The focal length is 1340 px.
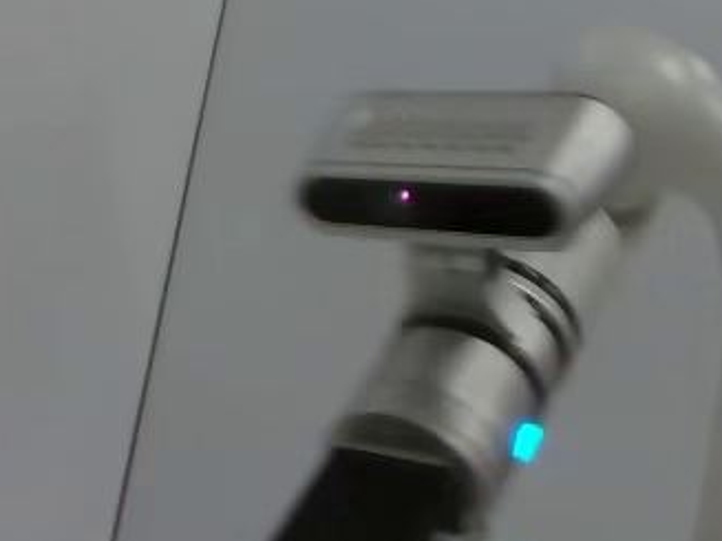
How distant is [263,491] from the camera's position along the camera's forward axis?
98.1 cm

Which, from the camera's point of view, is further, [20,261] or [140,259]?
[140,259]

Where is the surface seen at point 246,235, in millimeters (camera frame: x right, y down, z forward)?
(-87, -27, 1022)

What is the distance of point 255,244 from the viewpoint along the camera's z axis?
102.0cm

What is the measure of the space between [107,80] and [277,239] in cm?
19.8

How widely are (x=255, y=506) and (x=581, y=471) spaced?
232mm

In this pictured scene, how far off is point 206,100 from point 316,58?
9.3 cm

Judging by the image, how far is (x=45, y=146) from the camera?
817mm

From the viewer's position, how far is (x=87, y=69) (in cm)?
85.7

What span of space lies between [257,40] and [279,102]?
5.5 cm

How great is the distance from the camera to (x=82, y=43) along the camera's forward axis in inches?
33.28

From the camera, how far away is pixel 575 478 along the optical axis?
956mm

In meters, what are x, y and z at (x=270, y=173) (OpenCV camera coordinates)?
(-0.069, -0.075, 1.029)

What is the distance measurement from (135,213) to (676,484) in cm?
41.9

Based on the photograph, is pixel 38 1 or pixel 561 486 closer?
pixel 38 1

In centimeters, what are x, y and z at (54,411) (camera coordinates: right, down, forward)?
(-20.2, 9.4, 87.1)

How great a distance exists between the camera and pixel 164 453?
1001 millimetres

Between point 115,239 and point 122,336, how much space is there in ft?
0.255

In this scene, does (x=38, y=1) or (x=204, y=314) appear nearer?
(x=38, y=1)

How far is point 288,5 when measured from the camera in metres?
1.053

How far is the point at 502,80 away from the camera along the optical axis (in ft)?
3.314
